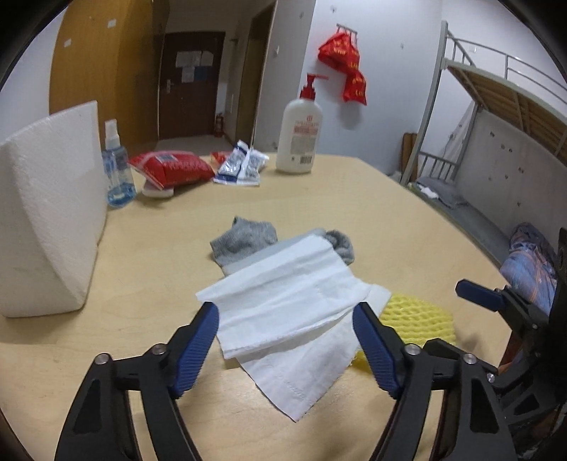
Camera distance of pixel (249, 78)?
around 2153 mm
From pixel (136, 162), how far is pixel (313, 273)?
around 284 mm
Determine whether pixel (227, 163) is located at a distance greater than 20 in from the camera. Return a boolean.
false
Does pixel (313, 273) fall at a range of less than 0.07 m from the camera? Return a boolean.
false
